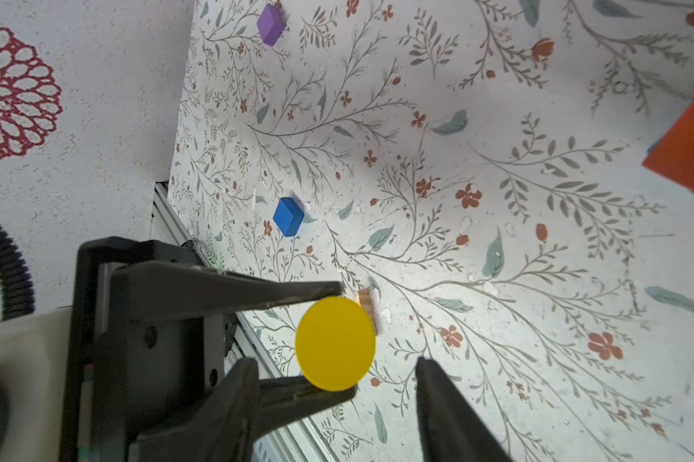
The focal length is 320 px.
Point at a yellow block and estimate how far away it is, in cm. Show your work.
Location: (335, 337)
Edges: (295, 343), (375, 343)
Span in the image = 375 - 295 = 80 px
Actual span ≈ 2.9 cm
Depth = focal length × actual span / span in the image = 320 × 2.9 / 80 = 11.6 cm
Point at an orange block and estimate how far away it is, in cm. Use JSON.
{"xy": [674, 160], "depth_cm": 12.4}
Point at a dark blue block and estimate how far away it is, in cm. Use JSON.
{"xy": [290, 215], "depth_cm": 34.7}
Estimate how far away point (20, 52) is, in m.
0.507
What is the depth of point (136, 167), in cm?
67.5
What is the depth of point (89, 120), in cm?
59.4
